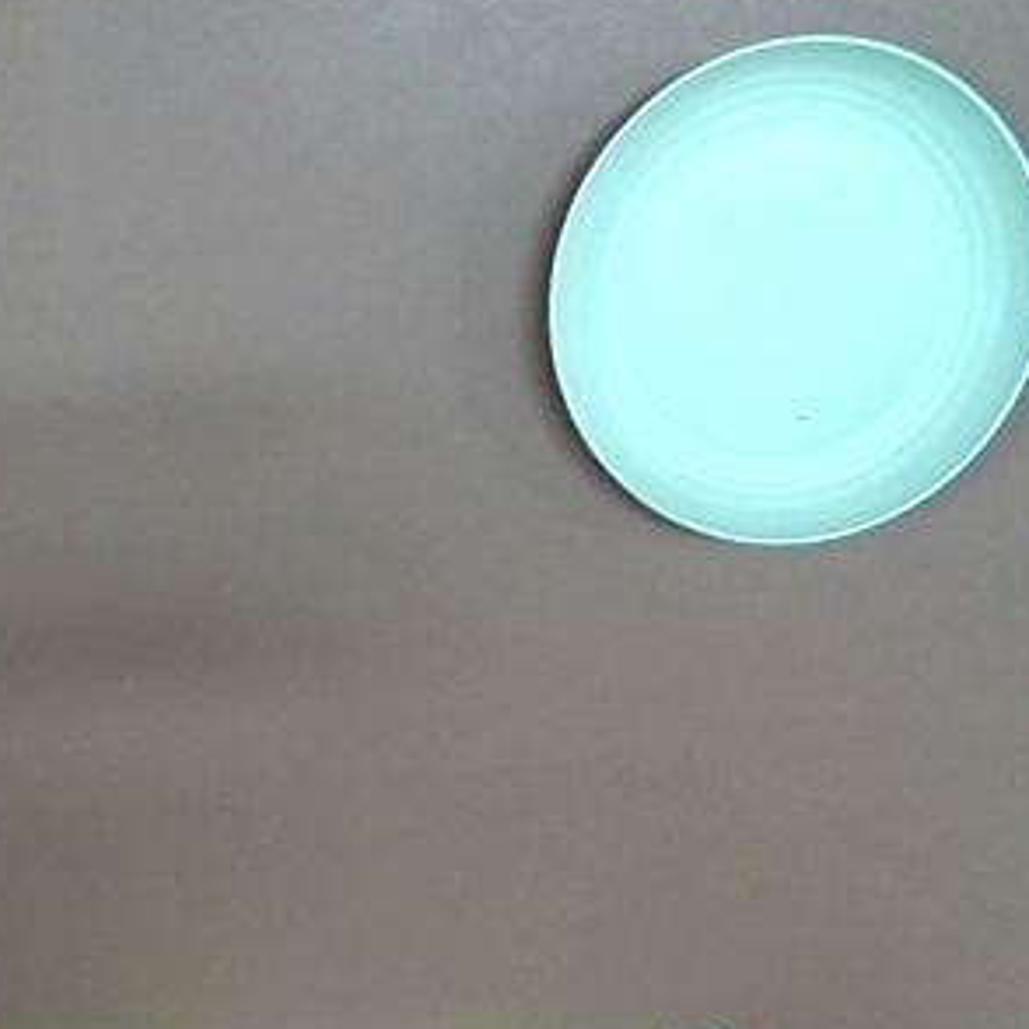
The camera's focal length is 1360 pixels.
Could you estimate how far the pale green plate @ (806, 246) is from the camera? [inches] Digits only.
24.3
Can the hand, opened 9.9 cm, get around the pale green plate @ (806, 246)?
No
